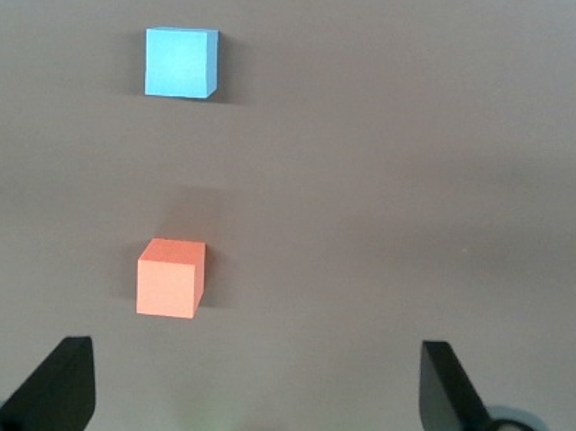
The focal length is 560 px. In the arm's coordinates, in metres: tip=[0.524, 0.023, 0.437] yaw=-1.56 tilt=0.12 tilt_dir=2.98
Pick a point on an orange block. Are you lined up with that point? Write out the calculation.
Orange block: at (170, 266)
Going straight down, the gripper lands at: (293, 110)
Gap right in the image ≈ -0.130 m
Gap up in the image ≈ -0.152 m
Image right, in the arm's axes = (cos(yaw), sin(yaw)) = (cos(-1.56), sin(-1.56)) = (0.011, -1.000)
Image up, in the arm's axes = (-sin(yaw), cos(yaw)) = (1.000, 0.011)
Move = gap right × image right + gap up × image up = -0.130 × (0.011, -1.000) + (-0.152) × (1.000, 0.011) = (-0.153, 0.128) m
Target = tip + move = (0.524, 0.023) + (-0.153, 0.128) = (0.371, 0.151) m
Length of the move = √((-0.153)² + 0.128²) = 0.199 m
Lined up (within 0.02 m)? 0.199 ≥ 0.02, so no
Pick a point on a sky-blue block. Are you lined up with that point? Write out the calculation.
Sky-blue block: at (183, 55)
Going straight down, the gripper lands at: (293, 110)
Gap right in the image ≈ -0.100 m
Gap up in the image ≈ 0.065 m
Image right, in the arm's axes = (cos(yaw), sin(yaw)) = (cos(-1.56), sin(-1.56)) = (0.011, -1.000)
Image up, in the arm's axes = (-sin(yaw), cos(yaw)) = (1.000, 0.011)
Move = gap right × image right + gap up × image up = -0.100 × (0.011, -1.000) + 0.065 × (1.000, 0.011) = (0.064, 0.101) m
Target = tip + move = (0.524, 0.023) + (0.064, 0.101) = (0.588, 0.124) m
Length of the move = √(0.064² + 0.101²) = 0.120 m
Lined up (within 0.02 m)? 0.120 ≥ 0.02, so no
